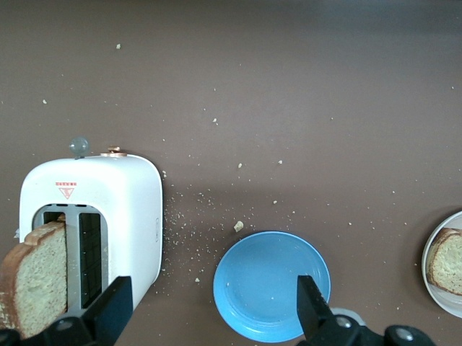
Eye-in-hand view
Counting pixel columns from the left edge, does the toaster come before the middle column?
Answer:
Yes
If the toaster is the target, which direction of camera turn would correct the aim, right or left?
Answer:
Left
